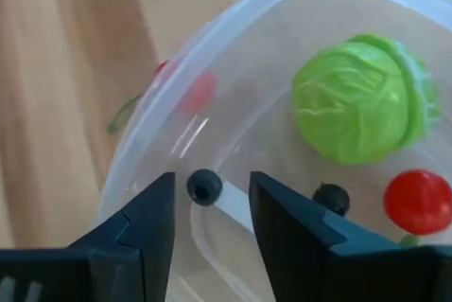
Q: Gripper needs clearance from the red tomato at pixel (421,201). Right or left?
Options: right | left
A: left
Q: what side of the gripper is the bright green cabbage at pixel (363,98) on, horizontally speaking, in this image?
Options: right | left
A: right
Q: Tell me whether the bright green cabbage at pixel (363,98) needs to go down or up in the image to reach the red tomato at pixel (421,201).
Options: up | down
A: down
